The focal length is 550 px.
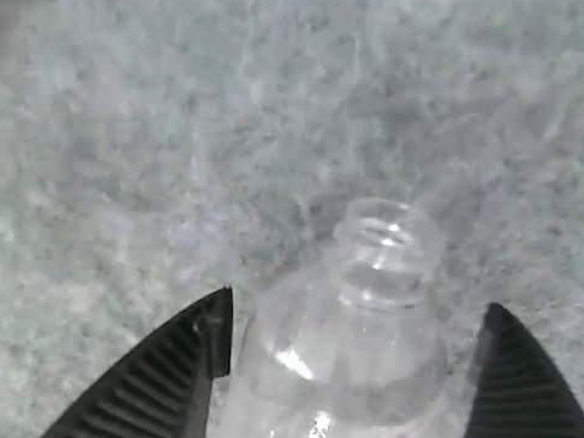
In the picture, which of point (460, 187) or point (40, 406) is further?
point (40, 406)

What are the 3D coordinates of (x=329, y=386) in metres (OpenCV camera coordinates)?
(0.009, 0.039, 0.129)

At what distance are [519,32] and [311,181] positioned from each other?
5.0cm

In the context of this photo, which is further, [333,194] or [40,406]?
[40,406]

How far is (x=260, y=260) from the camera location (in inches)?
5.17

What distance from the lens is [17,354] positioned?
15.1 cm

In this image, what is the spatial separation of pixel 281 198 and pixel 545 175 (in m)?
0.057

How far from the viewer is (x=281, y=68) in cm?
11.0

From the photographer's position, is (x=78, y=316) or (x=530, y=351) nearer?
(x=530, y=351)

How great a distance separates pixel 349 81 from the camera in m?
0.110

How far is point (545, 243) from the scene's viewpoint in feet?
0.404

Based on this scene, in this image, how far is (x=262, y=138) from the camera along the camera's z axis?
0.385ft

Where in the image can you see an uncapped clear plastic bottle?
(367, 319)

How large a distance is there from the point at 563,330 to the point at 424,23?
0.268ft

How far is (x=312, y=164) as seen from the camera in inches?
4.68

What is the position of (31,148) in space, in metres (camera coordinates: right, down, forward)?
(-0.058, -0.016, 0.123)

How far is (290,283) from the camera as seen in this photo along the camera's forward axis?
127 mm
